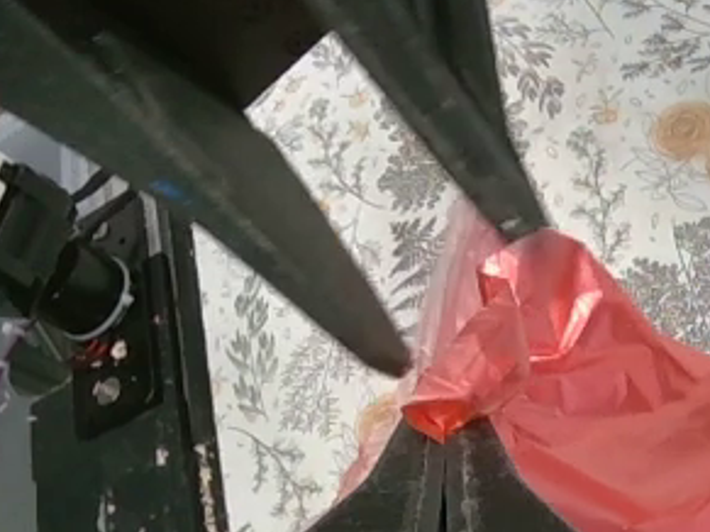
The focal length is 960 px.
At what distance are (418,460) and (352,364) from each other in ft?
1.52

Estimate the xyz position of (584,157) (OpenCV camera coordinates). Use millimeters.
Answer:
(136, -64, 558)

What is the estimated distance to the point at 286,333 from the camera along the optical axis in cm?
61.7

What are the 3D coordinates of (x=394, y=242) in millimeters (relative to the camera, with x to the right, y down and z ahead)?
(26, -14, 605)

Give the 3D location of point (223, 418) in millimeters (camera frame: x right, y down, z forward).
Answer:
(-81, 96, 611)

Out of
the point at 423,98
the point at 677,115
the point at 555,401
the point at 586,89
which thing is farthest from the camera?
the point at 586,89

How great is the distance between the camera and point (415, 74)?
0.491 ft

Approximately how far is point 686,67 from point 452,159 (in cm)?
44.9

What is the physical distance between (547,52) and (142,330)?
13.14 inches

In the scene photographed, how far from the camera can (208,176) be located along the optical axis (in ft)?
0.52

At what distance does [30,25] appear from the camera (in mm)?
154

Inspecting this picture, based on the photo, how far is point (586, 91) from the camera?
0.58 metres

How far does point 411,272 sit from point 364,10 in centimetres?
44.2

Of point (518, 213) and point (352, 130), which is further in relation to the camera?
point (352, 130)

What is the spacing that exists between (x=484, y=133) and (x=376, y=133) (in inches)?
20.27

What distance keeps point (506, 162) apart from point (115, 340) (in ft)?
1.89

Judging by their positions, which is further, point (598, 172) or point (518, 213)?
point (598, 172)

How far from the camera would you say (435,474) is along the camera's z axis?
0.362 feet

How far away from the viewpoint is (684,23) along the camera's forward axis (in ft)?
1.86

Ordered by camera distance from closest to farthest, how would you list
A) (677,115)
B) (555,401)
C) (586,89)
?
(555,401) → (677,115) → (586,89)

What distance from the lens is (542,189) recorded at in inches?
22.18

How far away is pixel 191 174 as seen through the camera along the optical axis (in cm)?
15.9

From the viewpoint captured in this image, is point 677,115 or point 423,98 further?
point 677,115
